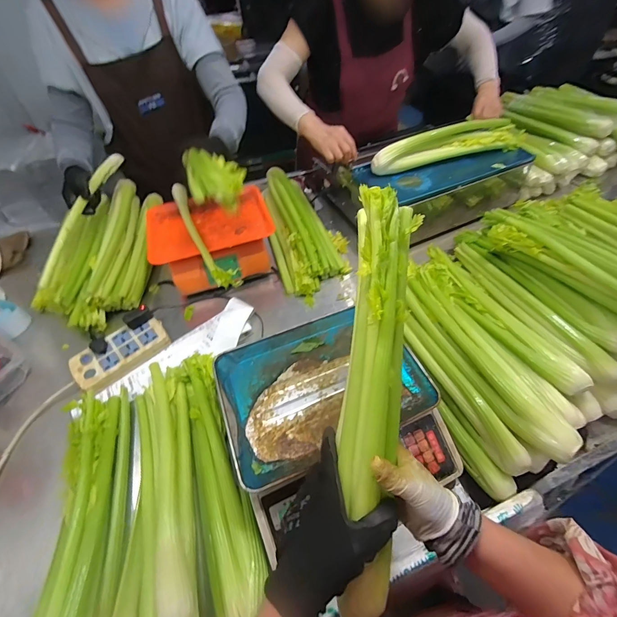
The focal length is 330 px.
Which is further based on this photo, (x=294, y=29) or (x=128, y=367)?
(x=294, y=29)

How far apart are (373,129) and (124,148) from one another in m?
0.754

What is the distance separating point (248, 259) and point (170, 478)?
0.481 m

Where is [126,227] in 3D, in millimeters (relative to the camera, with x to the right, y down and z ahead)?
(-490, -225, 921)

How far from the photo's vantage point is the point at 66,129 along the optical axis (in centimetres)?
87.5

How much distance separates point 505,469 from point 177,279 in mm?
742

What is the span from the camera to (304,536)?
12.68 inches

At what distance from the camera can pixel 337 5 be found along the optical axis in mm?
816

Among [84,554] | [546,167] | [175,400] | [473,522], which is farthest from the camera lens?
[546,167]

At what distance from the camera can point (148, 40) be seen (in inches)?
31.20

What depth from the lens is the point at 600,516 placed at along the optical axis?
1.357m

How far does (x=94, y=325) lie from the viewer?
767 mm

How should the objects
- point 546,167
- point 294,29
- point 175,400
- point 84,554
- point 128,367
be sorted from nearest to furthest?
point 84,554 → point 175,400 → point 128,367 → point 294,29 → point 546,167

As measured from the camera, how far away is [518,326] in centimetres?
63.9

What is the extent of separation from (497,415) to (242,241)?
2.049 feet

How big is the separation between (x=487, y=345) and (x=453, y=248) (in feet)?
1.169

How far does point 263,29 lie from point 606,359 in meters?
2.581

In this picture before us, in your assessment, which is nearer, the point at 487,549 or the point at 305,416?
the point at 487,549

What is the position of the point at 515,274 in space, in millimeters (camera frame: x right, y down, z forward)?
(459, -76, 705)

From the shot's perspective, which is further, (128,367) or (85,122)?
(85,122)

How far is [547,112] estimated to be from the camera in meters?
1.060

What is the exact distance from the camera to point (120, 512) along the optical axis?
0.559 meters

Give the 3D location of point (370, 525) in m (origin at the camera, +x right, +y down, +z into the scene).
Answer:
(0.057, 0.194, 0.307)
